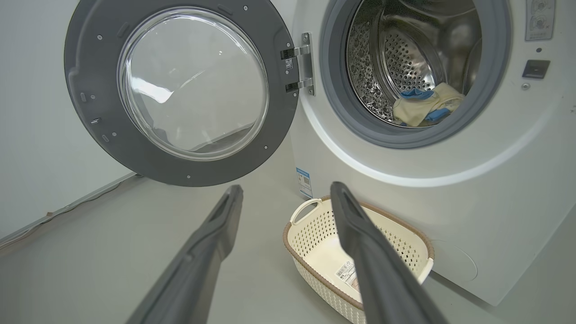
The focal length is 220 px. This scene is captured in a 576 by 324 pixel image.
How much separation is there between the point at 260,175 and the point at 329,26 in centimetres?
68.6

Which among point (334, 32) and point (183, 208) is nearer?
point (334, 32)

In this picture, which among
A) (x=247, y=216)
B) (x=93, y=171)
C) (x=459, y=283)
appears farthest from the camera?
(x=93, y=171)

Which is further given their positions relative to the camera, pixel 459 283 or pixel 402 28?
pixel 402 28

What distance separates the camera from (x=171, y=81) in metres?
0.420

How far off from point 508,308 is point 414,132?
418 millimetres

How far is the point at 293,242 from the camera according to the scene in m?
0.554

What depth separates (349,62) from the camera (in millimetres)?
524

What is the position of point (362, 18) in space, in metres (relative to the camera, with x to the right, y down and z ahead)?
(0.205, -0.381, 0.590)

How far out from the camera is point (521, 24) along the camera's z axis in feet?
0.796

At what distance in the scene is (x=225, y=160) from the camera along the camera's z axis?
0.542m

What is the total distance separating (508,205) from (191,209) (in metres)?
0.905

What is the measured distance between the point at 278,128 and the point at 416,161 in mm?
312

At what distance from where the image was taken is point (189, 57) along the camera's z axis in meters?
0.414

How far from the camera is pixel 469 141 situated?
0.343 meters

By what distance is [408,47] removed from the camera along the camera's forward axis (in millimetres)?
630

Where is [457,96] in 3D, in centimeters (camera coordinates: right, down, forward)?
(34.4, -12.7, 43.8)

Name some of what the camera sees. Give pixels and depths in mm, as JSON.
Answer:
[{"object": "clothes", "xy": [425, 108], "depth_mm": 464}, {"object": "blue label", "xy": [305, 182], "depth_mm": 756}, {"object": "drum", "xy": [404, 59], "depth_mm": 639}]
